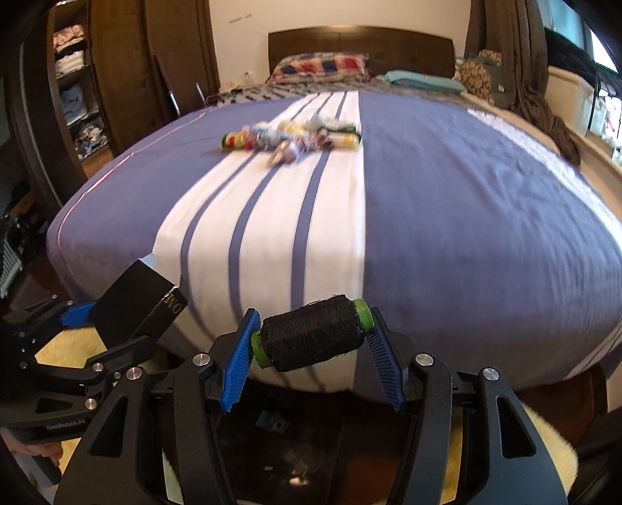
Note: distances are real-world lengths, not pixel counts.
The point at (273, 93) lies at a distance from the point at (382, 297) of about 124.7 cm.
The point at (358, 72) has a depth from the camera of 113.6 cm.
From where the picture was taken, the point at (382, 297) is about 15.9 cm away.
The point at (295, 72) sits 122.1 cm from the camera.
In camera coordinates, the point at (273, 93) has a depth of 102.0 cm.
In this image, the depth of the point at (462, 143) is roughly 31.9 cm.
